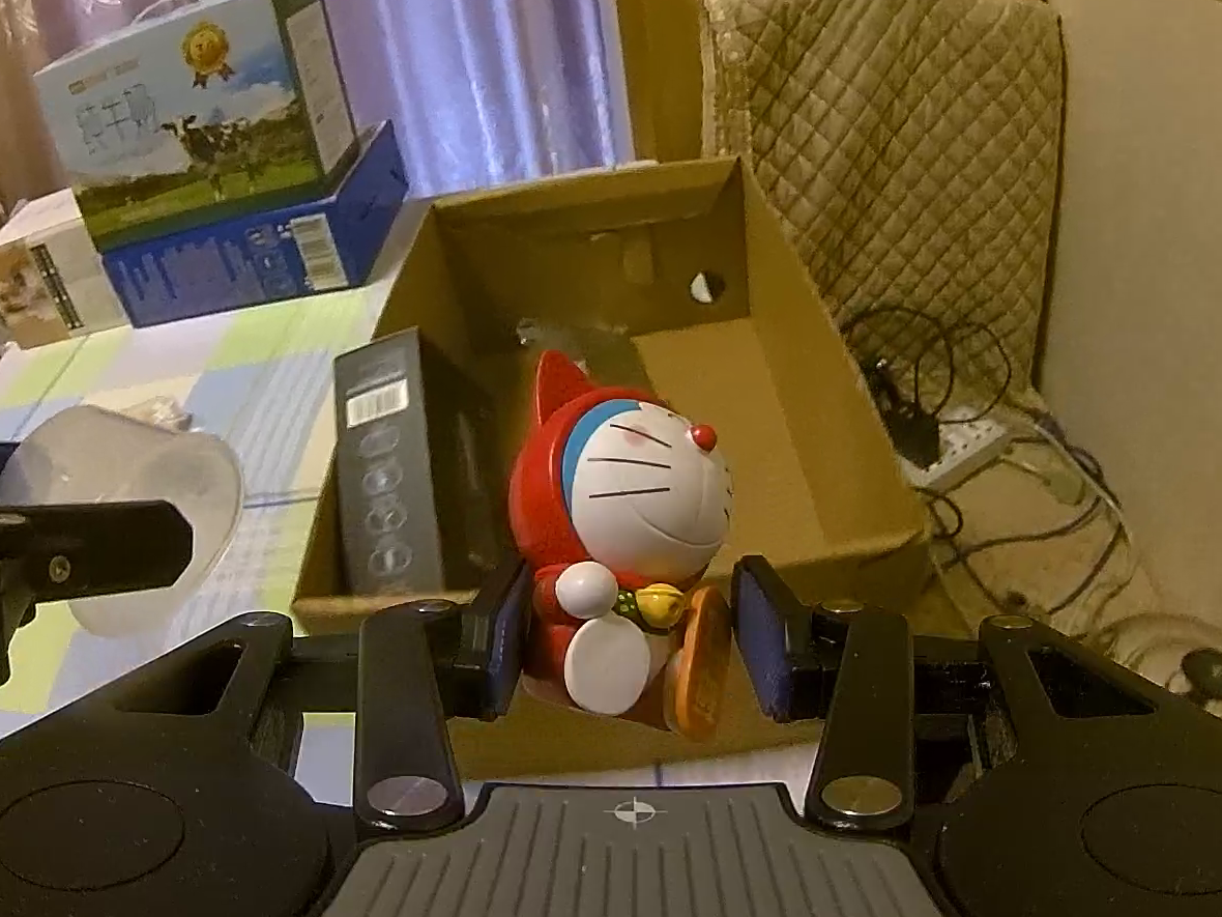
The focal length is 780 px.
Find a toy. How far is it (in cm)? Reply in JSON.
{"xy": [620, 494], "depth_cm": 12.6}
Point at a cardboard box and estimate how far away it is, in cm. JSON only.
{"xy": [206, 111], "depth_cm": 57.7}
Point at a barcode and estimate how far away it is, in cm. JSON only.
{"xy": [321, 261], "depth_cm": 67.0}
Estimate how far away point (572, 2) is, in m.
1.440
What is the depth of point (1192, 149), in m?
0.561
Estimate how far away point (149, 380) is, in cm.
62.0
